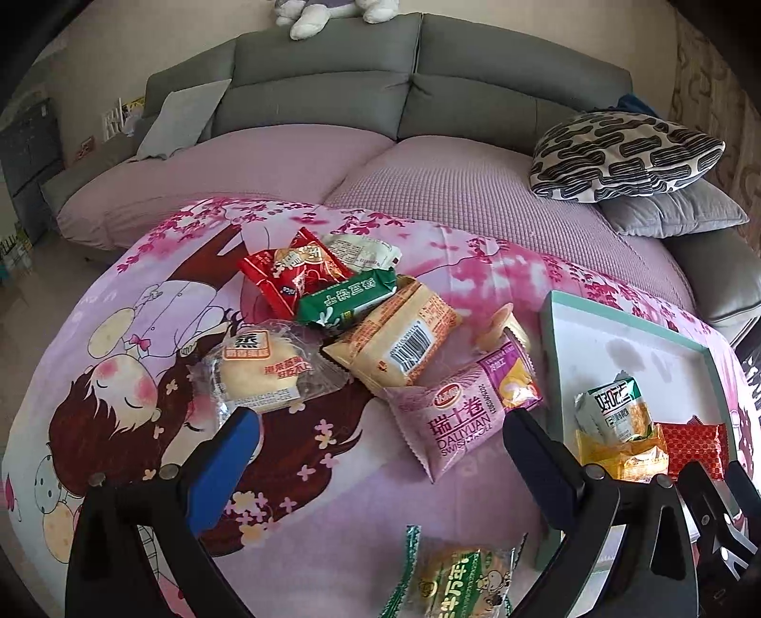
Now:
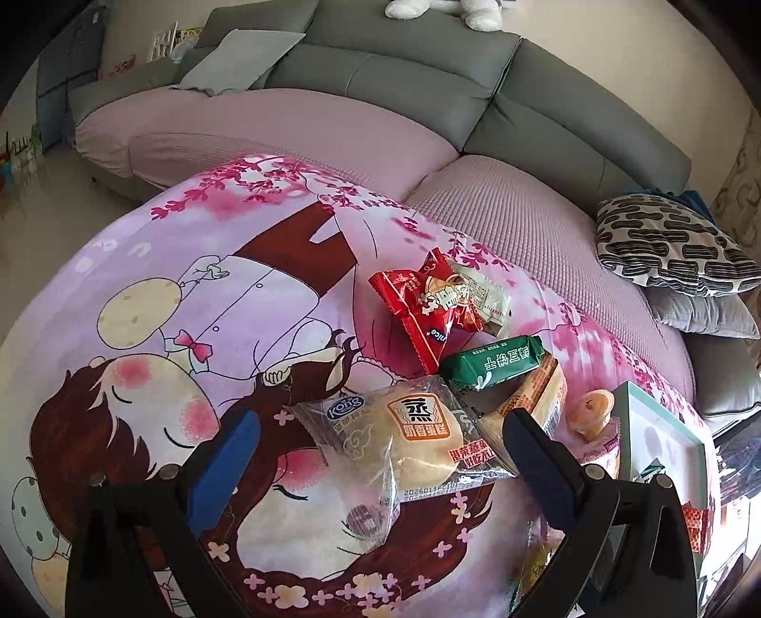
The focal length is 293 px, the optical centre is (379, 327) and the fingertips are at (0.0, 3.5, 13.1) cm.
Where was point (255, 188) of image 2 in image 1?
[186, 230]
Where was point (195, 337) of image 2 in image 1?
[140, 336]
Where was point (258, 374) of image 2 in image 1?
[177, 351]
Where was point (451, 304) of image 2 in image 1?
[295, 264]
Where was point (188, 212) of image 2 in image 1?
[141, 262]
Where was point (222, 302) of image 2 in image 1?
[157, 311]
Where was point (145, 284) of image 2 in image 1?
[115, 315]
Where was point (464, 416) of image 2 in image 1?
[296, 344]
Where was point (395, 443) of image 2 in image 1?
[222, 366]
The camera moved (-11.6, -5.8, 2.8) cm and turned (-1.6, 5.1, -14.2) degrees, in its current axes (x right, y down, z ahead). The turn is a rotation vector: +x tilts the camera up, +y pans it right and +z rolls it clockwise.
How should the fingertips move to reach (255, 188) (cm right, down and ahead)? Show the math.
Match in image 1: (186, 230)
Lens distortion: too large to triangulate
Estimated depth ≈ 26.3 cm
Right of the camera ≈ -13.1 cm
Down from the camera ≈ -14.6 cm
From the fingertips = (right, down, depth) - fingertips = (-13.1, -14.6, 26.3) - (0.0, 3.5, 13.1) = (-13.1, -18.1, 13.2) cm
If I closed now, would that point be between the fingertips? no
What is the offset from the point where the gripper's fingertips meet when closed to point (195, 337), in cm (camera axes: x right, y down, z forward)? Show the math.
Match in image 1: (140, 336)
Lens distortion: too large to triangulate
Estimated depth ≈ 15.4 cm
Right of the camera ≈ -11.3 cm
Down from the camera ≈ 0.6 cm
From the fingertips = (right, down, depth) - fingertips = (-11.3, 0.6, 15.4) - (0.0, 3.5, 13.1) = (-11.3, -2.9, 2.3) cm
If I closed now, would that point be between the fingertips? no
